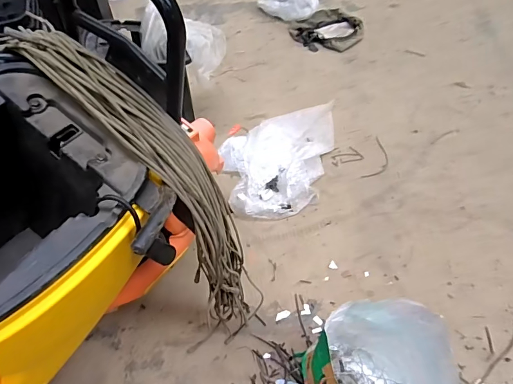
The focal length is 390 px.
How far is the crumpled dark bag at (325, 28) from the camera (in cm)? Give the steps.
Opposite edges: (288, 30), (363, 30)
Real size ≈ 32.0 cm
Apparent size = 363 - 288 = 75 px
Depth = focal length · real size / apparent size = 390 · 32.0 / 75 = 166.4 cm
